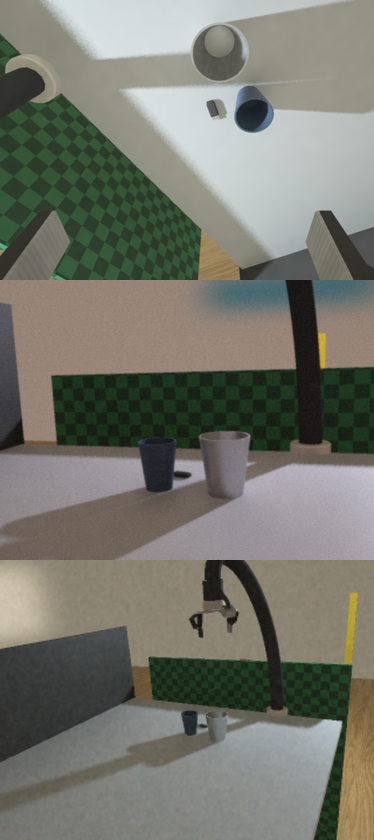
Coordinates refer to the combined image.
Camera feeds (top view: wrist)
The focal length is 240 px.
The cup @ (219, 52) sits 16.7 inches from the camera.
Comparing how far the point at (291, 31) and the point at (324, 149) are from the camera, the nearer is the point at (291, 31).
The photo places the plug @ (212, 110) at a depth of 18.9 inches.
